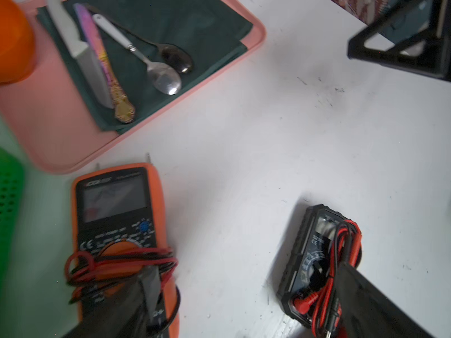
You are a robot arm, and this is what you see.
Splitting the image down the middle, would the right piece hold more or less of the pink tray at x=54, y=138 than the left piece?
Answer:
less
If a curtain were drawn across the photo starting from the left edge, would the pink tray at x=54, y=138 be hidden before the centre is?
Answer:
yes
